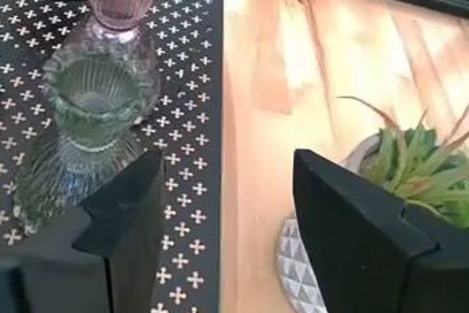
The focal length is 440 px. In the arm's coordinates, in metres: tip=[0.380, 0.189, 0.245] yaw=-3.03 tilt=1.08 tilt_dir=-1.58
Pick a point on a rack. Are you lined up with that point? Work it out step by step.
Rack: pixel (177, 26)
Going straight down, the gripper lands at: (162, 307)
Gap right in the image ≈ 0.002 m
Gap up in the image ≈ 0.187 m
Image right, in the arm's axes = (cos(yaw), sin(yaw)) = (cos(-3.03), sin(-3.03)) = (-0.994, -0.111)
Image up, in the arm's axes = (-sin(yaw), cos(yaw)) = (0.111, -0.994)
Move = gap right × image right + gap up × image up = 0.002 × (-0.994, -0.111) + 0.187 × (0.111, -0.994) = (0.019, -0.186) m
Goal = tip + move = (0.380, 0.189) + (0.019, -0.186) = (0.399, 0.003) m
Distance to move = √(0.019² + (-0.186)²) = 0.187 m
Lined up (within 0.02 m)? 0.187 ≥ 0.02, so no
